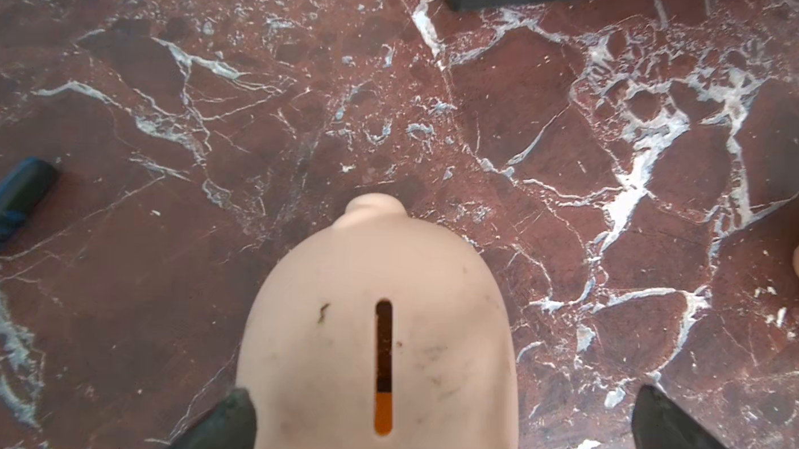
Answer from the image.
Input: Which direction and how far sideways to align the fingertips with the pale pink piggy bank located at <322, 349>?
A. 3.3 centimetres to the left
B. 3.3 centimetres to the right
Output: A.
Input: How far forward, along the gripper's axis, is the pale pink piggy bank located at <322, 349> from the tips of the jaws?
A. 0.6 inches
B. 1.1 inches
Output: A.
